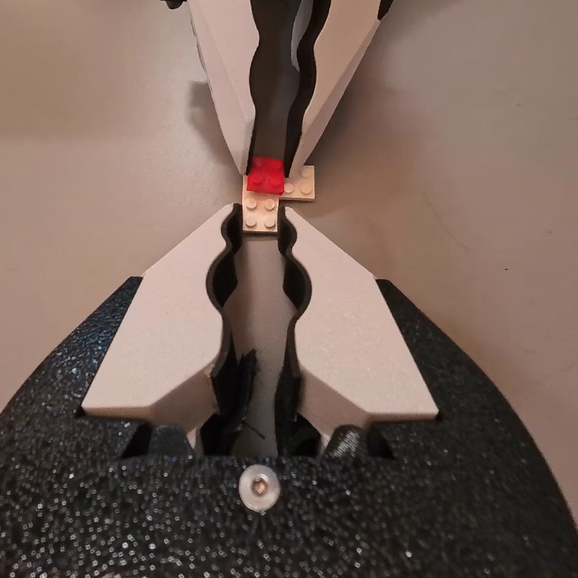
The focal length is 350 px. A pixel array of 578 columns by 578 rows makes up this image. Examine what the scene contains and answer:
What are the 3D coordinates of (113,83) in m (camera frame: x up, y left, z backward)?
(0.106, 0.091, -0.159)

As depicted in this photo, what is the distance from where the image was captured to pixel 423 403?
2.79 inches

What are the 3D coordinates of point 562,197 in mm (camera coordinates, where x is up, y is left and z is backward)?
(42, -120, -164)

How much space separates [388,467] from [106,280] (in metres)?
0.13

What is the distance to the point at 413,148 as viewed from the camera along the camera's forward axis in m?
0.16

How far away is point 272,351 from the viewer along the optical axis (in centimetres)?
14.2

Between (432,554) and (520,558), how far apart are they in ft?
0.04

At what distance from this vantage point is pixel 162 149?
0.15m

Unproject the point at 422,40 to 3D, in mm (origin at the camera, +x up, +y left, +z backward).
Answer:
(132, -69, -176)

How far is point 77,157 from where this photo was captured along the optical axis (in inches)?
5.91

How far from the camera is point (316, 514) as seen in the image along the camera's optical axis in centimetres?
5.2

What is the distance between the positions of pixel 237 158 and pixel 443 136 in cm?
10.1

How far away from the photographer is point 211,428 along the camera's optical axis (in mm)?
135

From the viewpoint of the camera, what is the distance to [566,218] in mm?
162

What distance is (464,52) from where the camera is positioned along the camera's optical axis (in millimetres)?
176

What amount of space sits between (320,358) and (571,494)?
12.4cm
